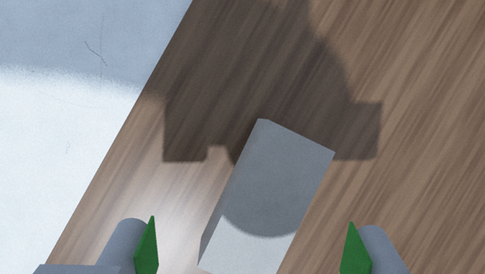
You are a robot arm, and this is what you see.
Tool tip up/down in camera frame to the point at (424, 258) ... down
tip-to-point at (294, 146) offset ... right by 2.2 cm, up by 1.8 cm and forward by 4.6 cm
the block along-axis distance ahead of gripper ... 3.6 cm
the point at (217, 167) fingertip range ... 7.6 cm
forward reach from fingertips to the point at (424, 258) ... 6.3 cm
